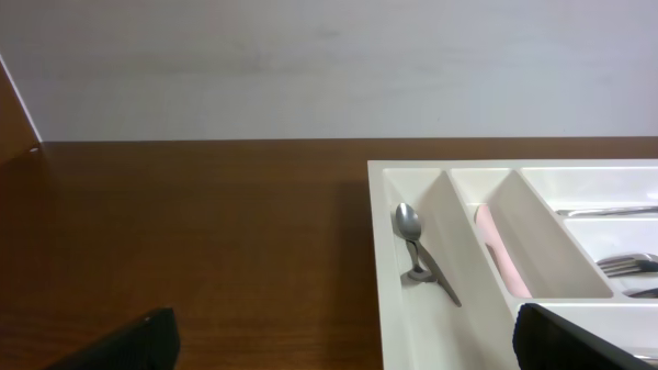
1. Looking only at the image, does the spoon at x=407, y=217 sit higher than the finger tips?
Yes.
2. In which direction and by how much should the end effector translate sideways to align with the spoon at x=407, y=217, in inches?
2.5 in right, approximately.
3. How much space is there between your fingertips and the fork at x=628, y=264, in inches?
The fork at x=628, y=264 is 13.9 in away.
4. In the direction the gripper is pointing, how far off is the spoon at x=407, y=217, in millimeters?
About 268 mm along the axis.
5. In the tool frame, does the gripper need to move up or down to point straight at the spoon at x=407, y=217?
Go down.
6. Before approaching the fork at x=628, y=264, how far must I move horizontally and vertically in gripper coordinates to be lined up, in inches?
Shift 10.3 in right and 5.0 in down.
